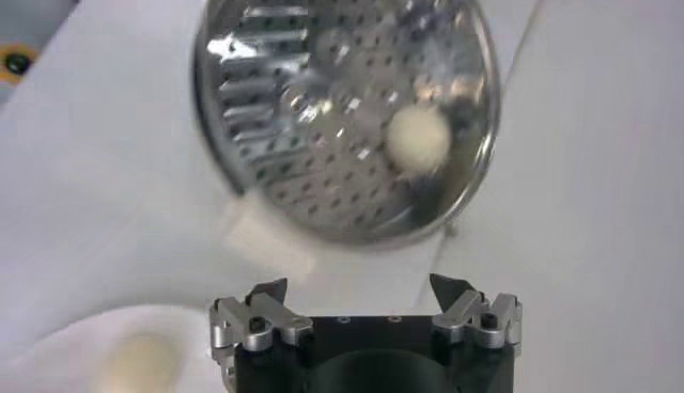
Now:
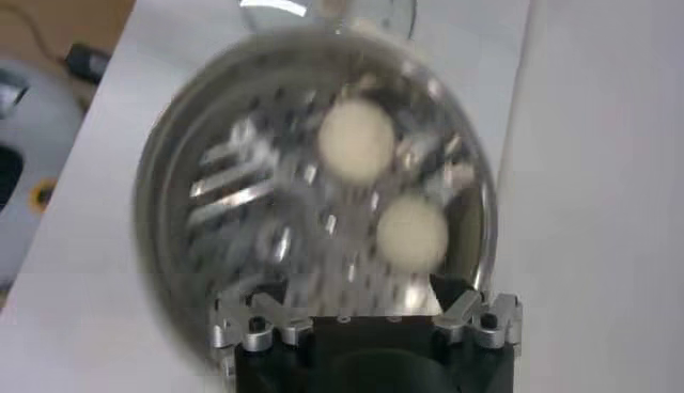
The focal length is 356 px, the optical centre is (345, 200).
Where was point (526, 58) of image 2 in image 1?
[525, 38]
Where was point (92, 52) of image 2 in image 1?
out of view
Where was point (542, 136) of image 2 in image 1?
[527, 105]
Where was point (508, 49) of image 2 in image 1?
[511, 26]
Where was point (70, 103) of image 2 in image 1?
out of view
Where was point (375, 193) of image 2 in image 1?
[394, 92]
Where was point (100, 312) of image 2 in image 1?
[94, 160]
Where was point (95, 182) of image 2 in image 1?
[110, 29]
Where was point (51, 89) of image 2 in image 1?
out of view
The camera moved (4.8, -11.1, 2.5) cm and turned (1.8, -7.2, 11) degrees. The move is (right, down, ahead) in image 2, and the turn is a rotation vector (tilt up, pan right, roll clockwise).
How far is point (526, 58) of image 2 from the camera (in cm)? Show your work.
Match in image 1: (525, 38)
Lens distortion: small
Corrected for the turn = (525, 38) rotated by (-1.8, 7.2, -11) degrees = (545, 3)
Disparity in y = 3 - 58 = -55 px
Pixels from centre = 3 - 200 = -197 px
Depth = (focal length * move down - pixels from centre * move ahead) / disparity = (356 * (-11.1) - (-197) * 2.5) / (-55) = (-3951.6 - (-492.5)) / (-55) = -3459.1 / (-55) = 62.9 cm
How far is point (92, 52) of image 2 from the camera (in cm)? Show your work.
Match in image 1: out of view, so can't triangulate
Estimated depth ~ 103.1 cm
